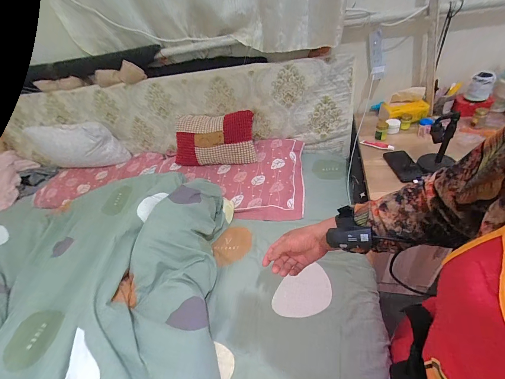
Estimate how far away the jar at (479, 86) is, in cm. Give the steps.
Opposite edges: (488, 70), (474, 102)
Physical span ≈ 13.7 cm
Apparent span = √((488 - 474)² + (102 - 70)²) = 35 px
Focal length ≈ 250 px
Distance = focal length · physical span / apparent span = 250 · 13.7 / 35 = 97.9 cm
